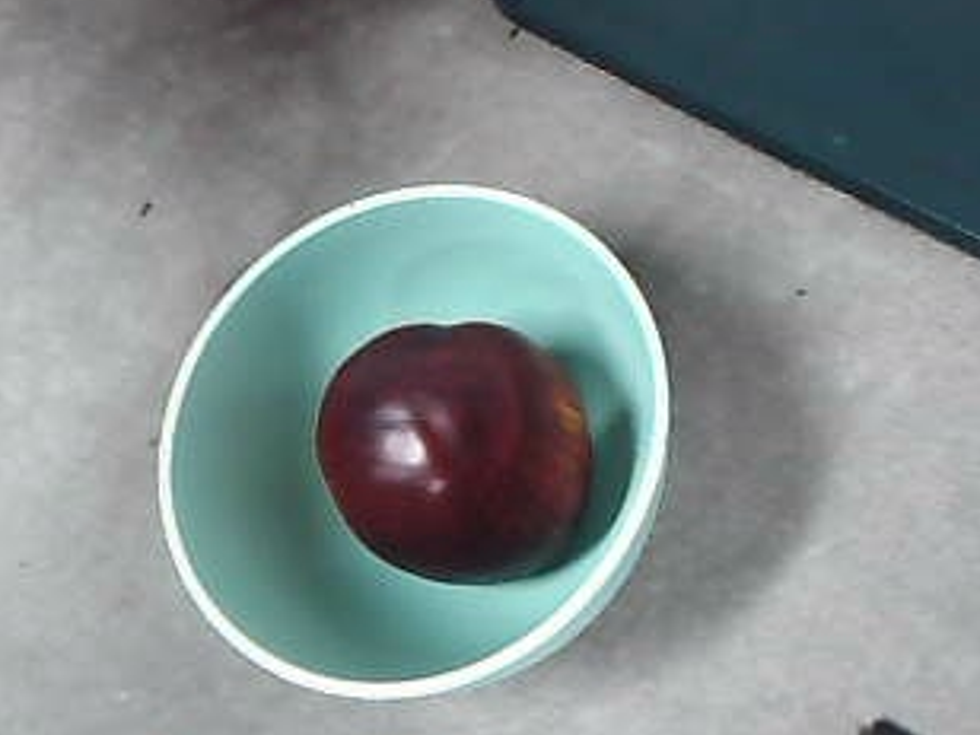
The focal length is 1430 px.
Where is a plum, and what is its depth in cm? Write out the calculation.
Location: (456, 450)
Edge pixels: (319, 453), (593, 453)
Size in pixels = 593 − 319 = 274 px
Real size ≈ 6.3 cm
Depth = focal length × real size / size in pixels = 1430 × 6.3 / 274 = 32.9 cm
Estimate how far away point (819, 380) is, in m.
0.346
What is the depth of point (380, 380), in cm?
31.5
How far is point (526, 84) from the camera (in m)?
0.404
